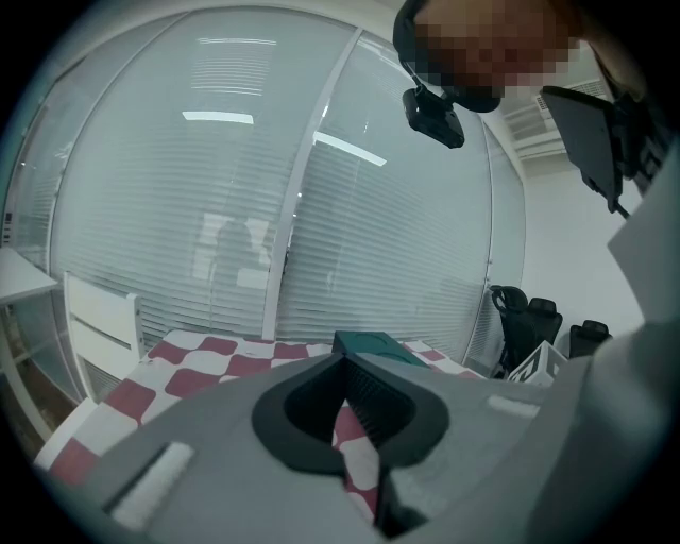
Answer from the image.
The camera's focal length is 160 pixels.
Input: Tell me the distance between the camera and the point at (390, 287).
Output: I'd estimate 51.1 cm.
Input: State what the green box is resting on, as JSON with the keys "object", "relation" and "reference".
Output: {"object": "green box", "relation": "on", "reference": "checkered table covering"}
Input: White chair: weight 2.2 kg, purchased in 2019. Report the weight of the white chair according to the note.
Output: The white chair weighs 2.2 kg.
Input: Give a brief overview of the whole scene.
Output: A fisheye view from a gripper shows a table with a red and white checkered covering in a room with glass partitions and closed blinds. A person with a blurred face and head-mounted gear leans in at the upper right, and there are dark office chairs in the background on the right. A white chair stands beside the table on the left.
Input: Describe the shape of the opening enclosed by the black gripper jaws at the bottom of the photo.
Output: The opening is roughly diamond-shaped, coming to a point at the top.
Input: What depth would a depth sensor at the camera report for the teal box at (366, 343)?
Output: I'd say 34.9 cm.
